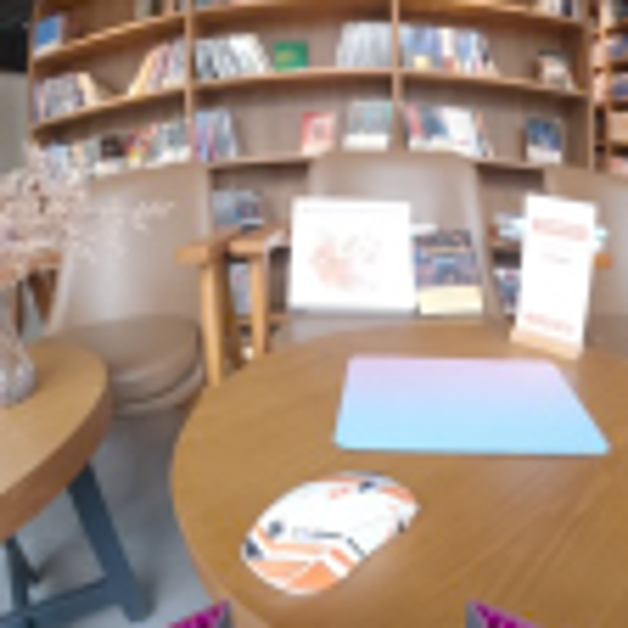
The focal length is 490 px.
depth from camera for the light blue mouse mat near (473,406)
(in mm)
476
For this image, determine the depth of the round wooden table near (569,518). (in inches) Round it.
12
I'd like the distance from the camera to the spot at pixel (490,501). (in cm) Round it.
34
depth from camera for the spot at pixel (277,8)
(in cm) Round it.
183
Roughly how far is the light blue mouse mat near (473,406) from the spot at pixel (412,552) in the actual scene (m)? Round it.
0.22
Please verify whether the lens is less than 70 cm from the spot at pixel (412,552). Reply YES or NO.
YES
